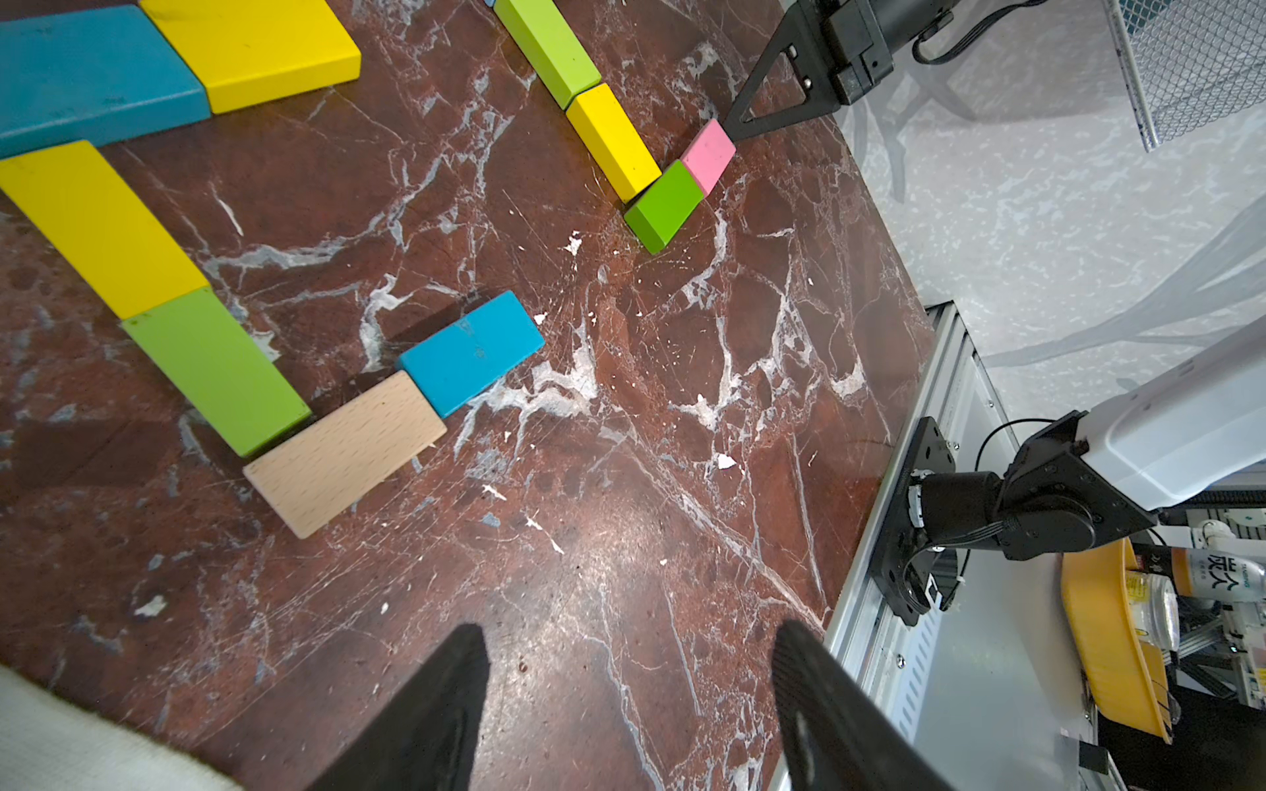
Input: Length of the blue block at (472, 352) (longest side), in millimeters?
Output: 58 millimeters
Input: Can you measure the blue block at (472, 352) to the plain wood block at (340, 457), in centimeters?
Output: 6.3 centimeters
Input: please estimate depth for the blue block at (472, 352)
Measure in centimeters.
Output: 19.5 centimeters
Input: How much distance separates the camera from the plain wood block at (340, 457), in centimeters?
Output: 16.0 centimeters
